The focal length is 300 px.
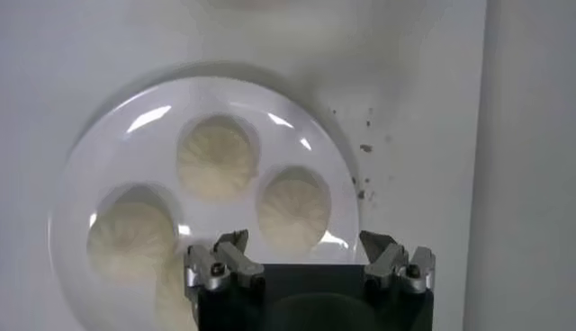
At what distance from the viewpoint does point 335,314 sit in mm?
127

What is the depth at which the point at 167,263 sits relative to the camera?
30.2cm

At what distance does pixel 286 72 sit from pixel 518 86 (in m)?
0.28

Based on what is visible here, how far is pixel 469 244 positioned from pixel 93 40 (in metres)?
0.51

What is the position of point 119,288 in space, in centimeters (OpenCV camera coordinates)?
(-18.6, 13.1, 31.5)

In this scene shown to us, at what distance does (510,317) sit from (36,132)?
59.8 centimetres

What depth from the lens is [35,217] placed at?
0.31 meters

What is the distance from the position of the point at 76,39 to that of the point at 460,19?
0.45 m

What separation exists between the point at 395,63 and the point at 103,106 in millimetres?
338

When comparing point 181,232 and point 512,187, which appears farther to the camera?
point 512,187

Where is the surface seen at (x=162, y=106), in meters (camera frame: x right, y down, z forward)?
(-0.132, -0.062, 0.301)

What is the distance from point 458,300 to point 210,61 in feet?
1.42

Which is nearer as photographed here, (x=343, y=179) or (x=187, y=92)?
(x=187, y=92)

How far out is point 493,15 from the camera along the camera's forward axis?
0.37 m

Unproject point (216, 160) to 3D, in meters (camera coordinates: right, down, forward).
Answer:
(-0.074, -0.006, 0.292)

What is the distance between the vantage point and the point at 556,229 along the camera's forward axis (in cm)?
32.8

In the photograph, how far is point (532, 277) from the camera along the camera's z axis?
35.3 centimetres

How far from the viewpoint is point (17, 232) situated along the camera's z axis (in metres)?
0.30

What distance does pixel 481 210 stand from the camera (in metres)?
0.38

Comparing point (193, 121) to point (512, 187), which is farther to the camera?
point (512, 187)

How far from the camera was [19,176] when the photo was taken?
0.995 feet
